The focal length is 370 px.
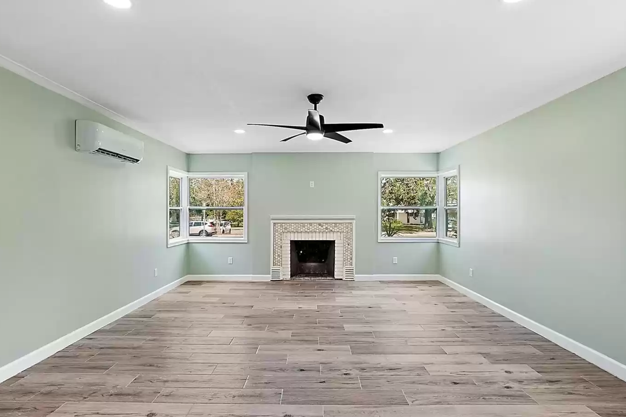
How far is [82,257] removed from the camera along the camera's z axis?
3764 millimetres

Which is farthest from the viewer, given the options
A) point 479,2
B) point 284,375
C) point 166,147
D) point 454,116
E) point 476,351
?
point 166,147

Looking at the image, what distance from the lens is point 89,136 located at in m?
3.66

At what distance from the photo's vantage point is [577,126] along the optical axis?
343 centimetres

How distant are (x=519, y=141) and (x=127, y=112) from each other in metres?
4.50

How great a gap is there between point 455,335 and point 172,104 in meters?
3.85

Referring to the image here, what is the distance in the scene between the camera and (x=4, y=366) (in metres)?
2.80

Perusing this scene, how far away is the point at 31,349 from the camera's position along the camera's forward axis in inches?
121

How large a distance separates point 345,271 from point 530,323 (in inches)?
136

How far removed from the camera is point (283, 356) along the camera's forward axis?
3.32m

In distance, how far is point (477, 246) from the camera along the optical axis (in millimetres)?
5446

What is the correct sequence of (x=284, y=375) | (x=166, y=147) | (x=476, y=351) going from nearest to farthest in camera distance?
(x=284, y=375), (x=476, y=351), (x=166, y=147)

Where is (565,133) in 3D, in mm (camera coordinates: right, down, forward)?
(2387, -705, 3570)

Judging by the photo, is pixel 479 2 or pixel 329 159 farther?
pixel 329 159

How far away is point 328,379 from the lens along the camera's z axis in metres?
2.87

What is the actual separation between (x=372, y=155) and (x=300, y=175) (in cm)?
139

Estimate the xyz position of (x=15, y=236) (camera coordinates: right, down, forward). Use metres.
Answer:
(-2.36, 0.23, 2.94)

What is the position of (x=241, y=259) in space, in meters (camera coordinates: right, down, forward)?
(-1.36, 0.97, 7.05)

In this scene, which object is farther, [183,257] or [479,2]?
[183,257]

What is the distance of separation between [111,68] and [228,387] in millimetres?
2637

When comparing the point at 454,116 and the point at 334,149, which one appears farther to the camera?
the point at 334,149

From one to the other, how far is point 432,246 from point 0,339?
6.31m

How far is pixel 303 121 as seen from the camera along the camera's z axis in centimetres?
465
